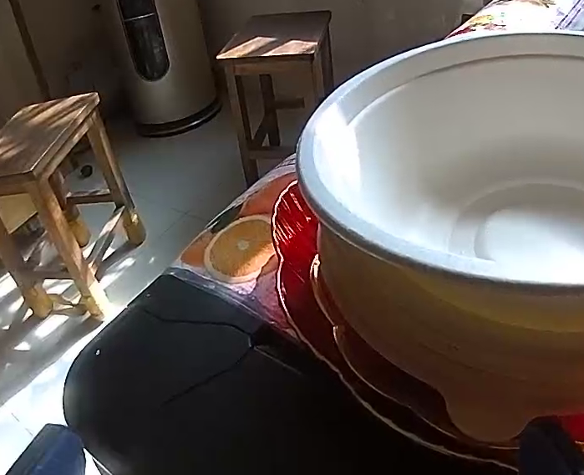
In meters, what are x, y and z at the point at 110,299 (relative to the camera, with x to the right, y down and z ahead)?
(-0.487, 0.161, 1.318)

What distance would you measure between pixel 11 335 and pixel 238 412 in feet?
4.383

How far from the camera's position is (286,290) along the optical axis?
0.219 m

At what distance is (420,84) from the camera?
0.627 feet

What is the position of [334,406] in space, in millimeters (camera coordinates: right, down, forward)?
(15, 60, 178)

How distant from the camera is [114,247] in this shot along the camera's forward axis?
1.461 m

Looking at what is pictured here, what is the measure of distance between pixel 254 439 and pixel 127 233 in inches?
53.47

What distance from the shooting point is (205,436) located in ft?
0.579

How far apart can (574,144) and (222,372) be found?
16.7 centimetres

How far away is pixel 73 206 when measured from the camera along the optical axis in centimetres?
145.2

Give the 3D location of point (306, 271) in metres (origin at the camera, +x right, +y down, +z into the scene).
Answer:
(0.006, 0.015, 0.226)

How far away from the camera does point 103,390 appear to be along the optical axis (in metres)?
0.197

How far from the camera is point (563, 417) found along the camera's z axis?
0.129 meters

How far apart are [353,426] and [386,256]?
0.294 ft

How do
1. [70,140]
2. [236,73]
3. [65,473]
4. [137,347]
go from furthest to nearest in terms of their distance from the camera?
[236,73]
[70,140]
[137,347]
[65,473]

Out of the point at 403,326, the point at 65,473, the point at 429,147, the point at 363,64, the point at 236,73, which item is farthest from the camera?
the point at 363,64

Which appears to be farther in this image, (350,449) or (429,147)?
(429,147)

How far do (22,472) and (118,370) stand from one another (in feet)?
0.396

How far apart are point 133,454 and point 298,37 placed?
50.95 inches

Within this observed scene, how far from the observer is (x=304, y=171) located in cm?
14.3

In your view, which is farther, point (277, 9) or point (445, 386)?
point (277, 9)

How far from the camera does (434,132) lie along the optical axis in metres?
0.191

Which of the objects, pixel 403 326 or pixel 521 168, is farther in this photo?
pixel 521 168
